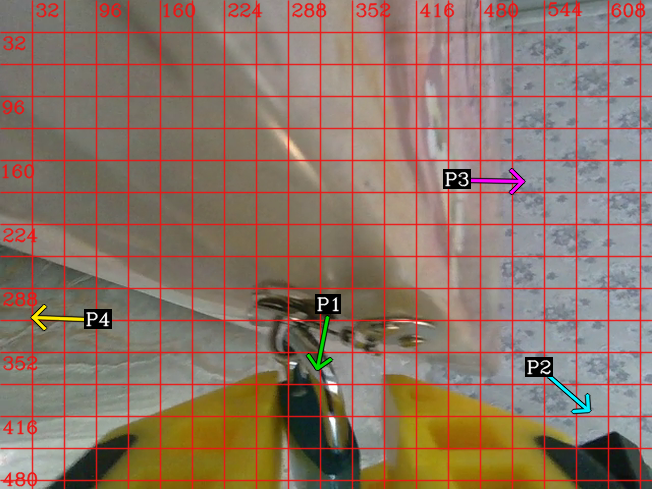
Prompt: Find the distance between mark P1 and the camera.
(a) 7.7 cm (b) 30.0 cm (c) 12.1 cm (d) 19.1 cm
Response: a

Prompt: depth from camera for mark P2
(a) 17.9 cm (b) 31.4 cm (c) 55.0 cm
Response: c

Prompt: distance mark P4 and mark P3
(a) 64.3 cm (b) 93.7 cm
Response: a

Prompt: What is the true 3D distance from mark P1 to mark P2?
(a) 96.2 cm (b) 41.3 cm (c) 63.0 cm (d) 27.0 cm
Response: c

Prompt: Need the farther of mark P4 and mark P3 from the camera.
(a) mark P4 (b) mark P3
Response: b

